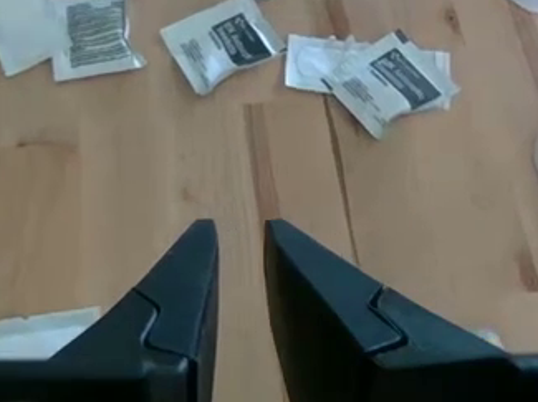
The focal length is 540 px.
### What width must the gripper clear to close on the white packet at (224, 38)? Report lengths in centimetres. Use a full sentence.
From the image, the width of the white packet at (224, 38) is estimated at 6 centimetres.

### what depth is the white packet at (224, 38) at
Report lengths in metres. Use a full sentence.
The camera sees the white packet at (224, 38) at a depth of 0.30 metres.

